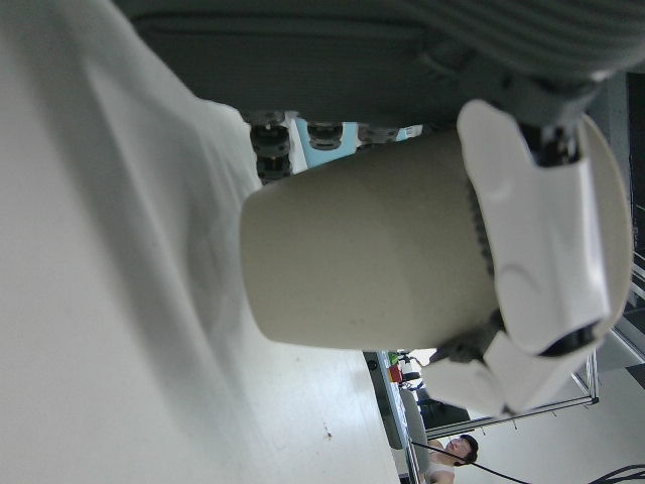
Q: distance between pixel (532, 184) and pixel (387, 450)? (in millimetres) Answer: About 634 mm
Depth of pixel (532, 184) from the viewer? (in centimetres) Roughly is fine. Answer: About 7 cm
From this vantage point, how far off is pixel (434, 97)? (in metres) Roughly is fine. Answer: About 0.09 m
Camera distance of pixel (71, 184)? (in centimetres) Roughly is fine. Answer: About 10 cm
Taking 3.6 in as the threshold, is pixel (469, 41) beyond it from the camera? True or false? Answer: False
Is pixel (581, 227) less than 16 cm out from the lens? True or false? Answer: True
